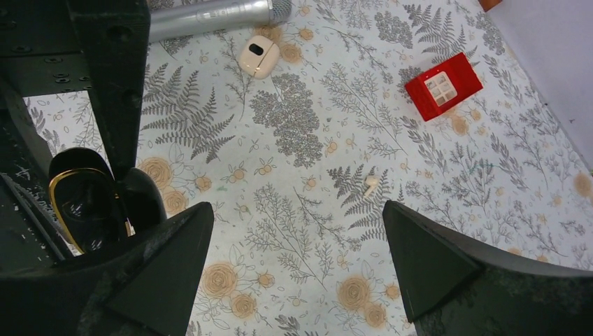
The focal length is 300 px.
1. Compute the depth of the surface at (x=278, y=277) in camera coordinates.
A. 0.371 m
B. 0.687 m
A. 0.371 m
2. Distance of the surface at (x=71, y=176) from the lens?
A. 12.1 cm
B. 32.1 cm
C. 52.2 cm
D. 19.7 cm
A. 12.1 cm
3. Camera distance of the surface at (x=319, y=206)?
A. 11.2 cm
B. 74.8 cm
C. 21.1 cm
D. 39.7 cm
D. 39.7 cm
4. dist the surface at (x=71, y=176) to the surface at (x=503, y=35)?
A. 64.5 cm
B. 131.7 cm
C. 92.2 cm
A. 64.5 cm
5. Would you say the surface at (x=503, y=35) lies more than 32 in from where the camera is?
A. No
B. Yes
A. No
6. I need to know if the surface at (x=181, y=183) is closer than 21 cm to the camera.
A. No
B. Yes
A. No
